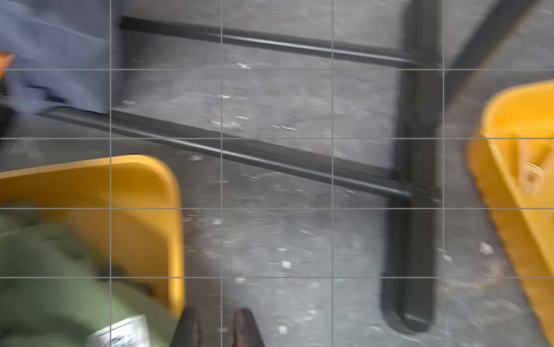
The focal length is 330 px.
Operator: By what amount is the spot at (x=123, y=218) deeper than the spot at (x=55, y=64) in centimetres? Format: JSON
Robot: {"value_cm": 12.0}
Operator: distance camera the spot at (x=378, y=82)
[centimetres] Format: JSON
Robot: {"value_cm": 43.8}
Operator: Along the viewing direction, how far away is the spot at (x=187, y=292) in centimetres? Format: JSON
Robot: {"value_cm": 35.0}
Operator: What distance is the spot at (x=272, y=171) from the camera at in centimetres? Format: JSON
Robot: {"value_cm": 39.6}
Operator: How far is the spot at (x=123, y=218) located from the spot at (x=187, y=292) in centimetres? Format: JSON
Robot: {"value_cm": 10.7}
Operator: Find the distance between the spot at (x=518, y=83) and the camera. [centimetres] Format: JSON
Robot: {"value_cm": 44.3}
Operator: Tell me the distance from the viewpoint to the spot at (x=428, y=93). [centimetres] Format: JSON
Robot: {"value_cm": 39.2}
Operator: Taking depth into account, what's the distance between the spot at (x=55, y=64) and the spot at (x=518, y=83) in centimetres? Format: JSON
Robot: {"value_cm": 51.4}
